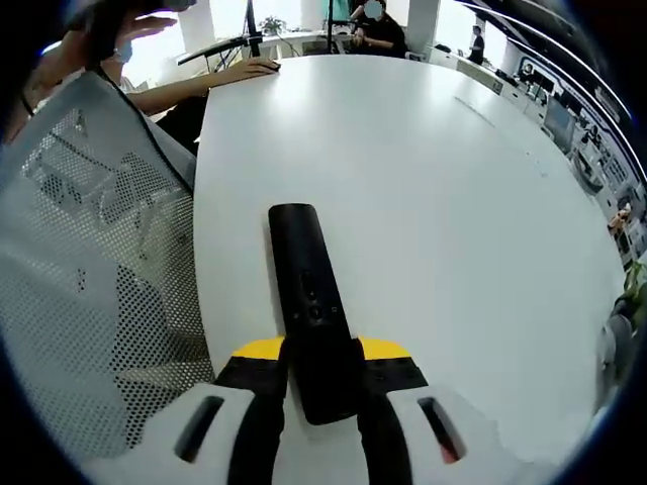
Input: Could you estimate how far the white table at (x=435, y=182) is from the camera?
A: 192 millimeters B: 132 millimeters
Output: A: 192 millimeters
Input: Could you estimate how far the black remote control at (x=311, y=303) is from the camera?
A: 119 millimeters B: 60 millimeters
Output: A: 119 millimeters
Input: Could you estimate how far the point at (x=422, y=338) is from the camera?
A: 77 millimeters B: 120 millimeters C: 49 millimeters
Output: B: 120 millimeters
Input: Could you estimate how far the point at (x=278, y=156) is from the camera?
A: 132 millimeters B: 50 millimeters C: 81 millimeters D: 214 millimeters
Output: D: 214 millimeters
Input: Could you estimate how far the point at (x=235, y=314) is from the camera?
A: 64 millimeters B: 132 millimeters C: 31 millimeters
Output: B: 132 millimeters
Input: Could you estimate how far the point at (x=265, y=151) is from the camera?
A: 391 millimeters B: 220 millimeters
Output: B: 220 millimeters
